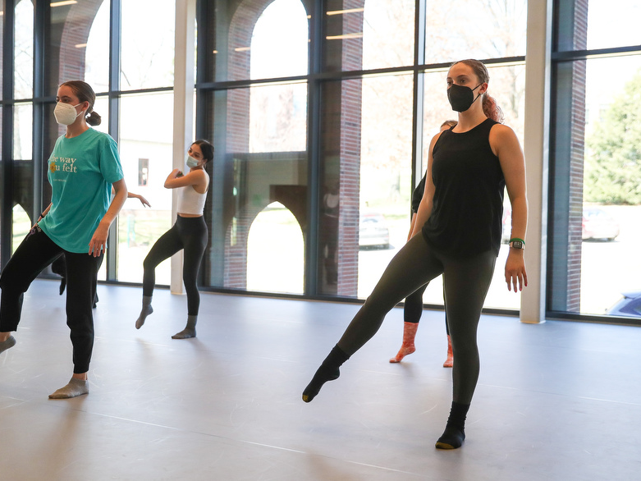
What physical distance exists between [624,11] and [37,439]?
19.3 feet

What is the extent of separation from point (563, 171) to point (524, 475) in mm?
4546

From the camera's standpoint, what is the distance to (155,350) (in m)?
4.21

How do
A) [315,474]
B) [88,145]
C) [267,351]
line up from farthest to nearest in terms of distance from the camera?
[267,351] > [88,145] > [315,474]

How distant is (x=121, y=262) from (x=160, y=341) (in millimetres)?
4348

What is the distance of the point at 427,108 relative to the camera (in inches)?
272

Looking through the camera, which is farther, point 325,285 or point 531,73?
point 325,285

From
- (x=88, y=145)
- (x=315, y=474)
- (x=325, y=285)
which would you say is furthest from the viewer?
(x=325, y=285)

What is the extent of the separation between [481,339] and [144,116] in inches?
209

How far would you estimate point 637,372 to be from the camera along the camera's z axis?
3.98m

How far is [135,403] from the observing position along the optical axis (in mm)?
3010

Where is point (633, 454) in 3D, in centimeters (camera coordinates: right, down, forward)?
(113, 77, 249)

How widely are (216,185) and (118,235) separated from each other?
1.63 meters

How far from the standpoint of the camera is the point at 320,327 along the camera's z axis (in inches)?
215

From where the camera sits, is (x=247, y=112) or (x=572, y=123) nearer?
(x=572, y=123)

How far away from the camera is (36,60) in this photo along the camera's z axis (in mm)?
9149

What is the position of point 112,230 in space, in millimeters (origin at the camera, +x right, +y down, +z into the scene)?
(-2684, -132, 8675)

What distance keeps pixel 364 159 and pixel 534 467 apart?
5142 millimetres

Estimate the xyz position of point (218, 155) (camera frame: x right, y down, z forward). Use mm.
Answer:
(-1201, -1002, 7993)

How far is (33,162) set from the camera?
9278 mm

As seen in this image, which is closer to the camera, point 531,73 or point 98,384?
point 98,384

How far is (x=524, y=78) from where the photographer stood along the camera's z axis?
6471 millimetres

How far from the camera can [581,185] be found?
6.26 meters
